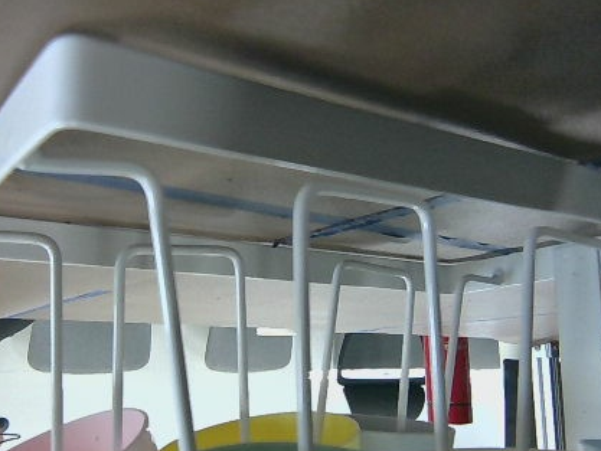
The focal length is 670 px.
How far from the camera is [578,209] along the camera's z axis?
171 millimetres

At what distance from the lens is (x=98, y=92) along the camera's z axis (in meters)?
0.101

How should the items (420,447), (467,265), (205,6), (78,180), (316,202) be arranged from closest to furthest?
1. (205,6)
2. (78,180)
3. (316,202)
4. (420,447)
5. (467,265)

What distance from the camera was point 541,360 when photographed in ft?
3.395

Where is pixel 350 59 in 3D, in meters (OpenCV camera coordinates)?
(0.008, -0.028, 0.116)

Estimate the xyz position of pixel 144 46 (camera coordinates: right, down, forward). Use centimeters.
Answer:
(-2.5, -2.9, 10.8)

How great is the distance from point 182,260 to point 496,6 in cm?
16.8

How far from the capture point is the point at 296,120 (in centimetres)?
12.3

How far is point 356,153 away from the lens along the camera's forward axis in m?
0.131

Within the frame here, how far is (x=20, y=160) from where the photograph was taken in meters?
0.115

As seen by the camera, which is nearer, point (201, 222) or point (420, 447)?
point (201, 222)

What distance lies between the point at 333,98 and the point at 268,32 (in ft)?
0.092

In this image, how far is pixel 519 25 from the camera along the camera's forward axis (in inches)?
4.22

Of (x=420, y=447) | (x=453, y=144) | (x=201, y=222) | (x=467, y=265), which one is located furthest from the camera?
(x=467, y=265)

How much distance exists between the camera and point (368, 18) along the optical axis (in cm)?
10.3

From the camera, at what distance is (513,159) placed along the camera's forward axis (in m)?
0.159

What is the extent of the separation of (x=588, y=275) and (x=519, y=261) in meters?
0.035

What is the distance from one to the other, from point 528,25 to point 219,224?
0.143 m

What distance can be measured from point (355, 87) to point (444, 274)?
214 mm

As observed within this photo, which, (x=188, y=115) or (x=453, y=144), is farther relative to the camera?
(x=453, y=144)

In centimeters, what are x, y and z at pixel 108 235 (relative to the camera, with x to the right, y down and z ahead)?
(-6.7, 0.3, 23.1)

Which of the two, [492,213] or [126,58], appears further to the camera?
[492,213]
